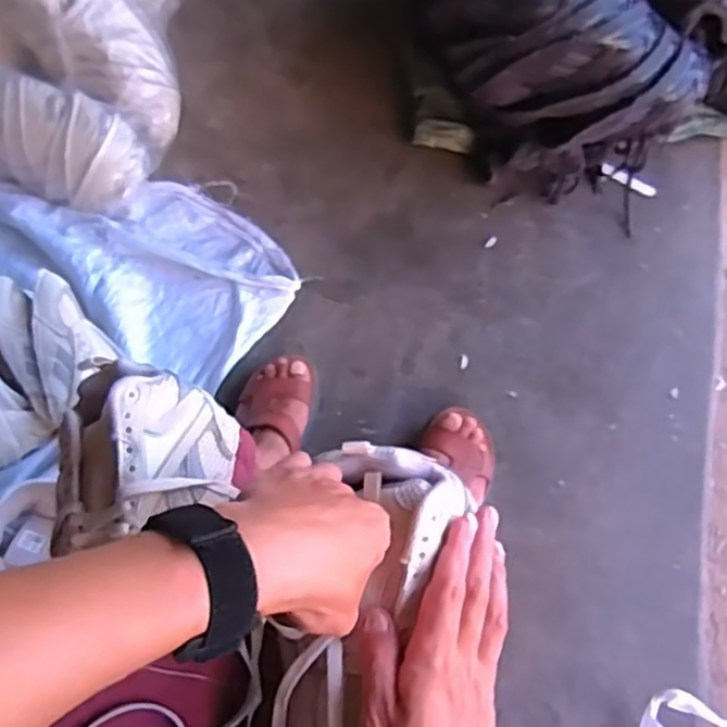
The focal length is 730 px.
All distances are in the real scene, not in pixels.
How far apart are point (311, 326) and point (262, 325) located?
7.2cm

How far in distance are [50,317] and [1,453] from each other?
0.186m

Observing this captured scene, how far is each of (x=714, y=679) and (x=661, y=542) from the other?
6.73 inches

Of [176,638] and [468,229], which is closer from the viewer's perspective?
[176,638]

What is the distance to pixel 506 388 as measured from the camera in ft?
3.450

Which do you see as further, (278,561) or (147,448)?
(147,448)

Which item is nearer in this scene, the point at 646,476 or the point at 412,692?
the point at 412,692

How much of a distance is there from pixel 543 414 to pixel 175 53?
0.823 metres

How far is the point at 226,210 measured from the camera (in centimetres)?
112.3

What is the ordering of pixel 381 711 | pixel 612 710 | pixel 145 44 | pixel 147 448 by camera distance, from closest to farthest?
pixel 381 711, pixel 147 448, pixel 612 710, pixel 145 44

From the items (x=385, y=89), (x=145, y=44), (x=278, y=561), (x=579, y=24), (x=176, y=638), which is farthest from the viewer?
(x=385, y=89)

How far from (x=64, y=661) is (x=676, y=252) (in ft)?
3.661

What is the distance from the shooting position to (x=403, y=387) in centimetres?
102.1

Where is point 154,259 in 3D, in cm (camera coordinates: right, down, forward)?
(-31.1, -15.3, 107.7)

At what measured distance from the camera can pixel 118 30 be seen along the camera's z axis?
1.051 m

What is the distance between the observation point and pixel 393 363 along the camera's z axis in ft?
3.433

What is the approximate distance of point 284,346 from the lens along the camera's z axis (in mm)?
1033

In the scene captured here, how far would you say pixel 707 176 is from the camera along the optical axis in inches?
48.85

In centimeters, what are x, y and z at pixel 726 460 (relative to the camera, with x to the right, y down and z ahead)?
(48.2, 13.4, 102.6)

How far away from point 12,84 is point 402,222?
0.581 m

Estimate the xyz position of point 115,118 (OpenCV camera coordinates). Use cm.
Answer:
(-34.6, -33.7, 102.2)

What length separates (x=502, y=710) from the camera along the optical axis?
0.833m

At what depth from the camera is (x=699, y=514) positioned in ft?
3.206
